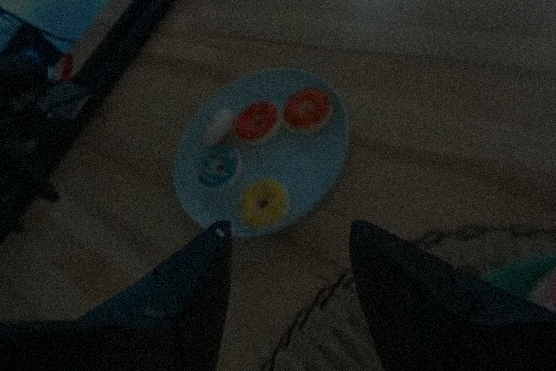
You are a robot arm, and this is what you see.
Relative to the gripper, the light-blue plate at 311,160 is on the right.
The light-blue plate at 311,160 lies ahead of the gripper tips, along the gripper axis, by 24.1 cm.
